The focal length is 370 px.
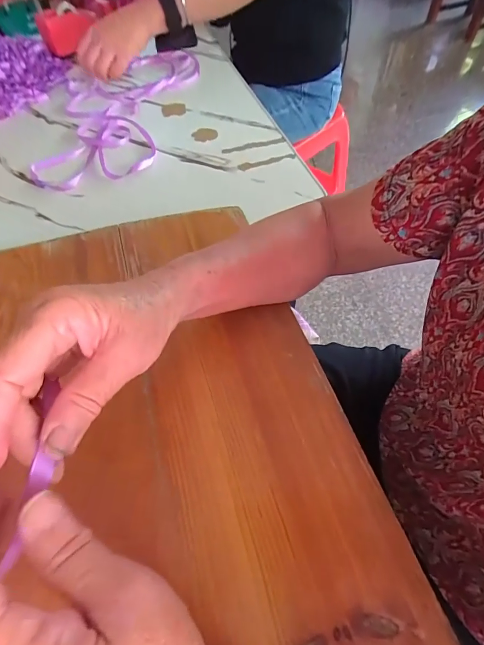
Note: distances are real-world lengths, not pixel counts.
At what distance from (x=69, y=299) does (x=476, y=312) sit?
0.899ft

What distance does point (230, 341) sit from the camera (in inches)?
12.90

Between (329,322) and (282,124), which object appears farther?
(329,322)

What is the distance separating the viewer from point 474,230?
0.800 ft

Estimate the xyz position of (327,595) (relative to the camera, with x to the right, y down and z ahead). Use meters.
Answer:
(0.052, 0.167, 0.226)

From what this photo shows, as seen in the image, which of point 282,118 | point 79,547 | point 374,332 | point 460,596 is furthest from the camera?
point 374,332

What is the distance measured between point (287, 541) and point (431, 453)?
180 mm

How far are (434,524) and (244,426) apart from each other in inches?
7.77

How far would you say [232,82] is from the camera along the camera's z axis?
2.316 feet

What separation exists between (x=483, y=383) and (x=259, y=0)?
77.5 centimetres

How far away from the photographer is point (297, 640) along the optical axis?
21.3 centimetres

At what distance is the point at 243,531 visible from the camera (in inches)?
9.54

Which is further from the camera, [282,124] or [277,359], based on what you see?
[282,124]

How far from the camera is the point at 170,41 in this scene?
0.651 metres

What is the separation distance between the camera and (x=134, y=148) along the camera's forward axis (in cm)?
58.9

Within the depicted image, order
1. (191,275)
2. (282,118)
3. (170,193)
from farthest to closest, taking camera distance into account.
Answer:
(282,118) → (170,193) → (191,275)

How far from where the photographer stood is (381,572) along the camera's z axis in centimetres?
23.6

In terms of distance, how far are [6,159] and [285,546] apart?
0.659m

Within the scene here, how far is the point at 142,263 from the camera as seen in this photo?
37.8cm

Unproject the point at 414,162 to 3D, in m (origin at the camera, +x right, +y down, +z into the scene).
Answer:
(0.129, -0.119, 0.275)

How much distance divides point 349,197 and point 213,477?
0.877 feet

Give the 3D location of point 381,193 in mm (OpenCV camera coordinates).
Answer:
(111, -103, 294)
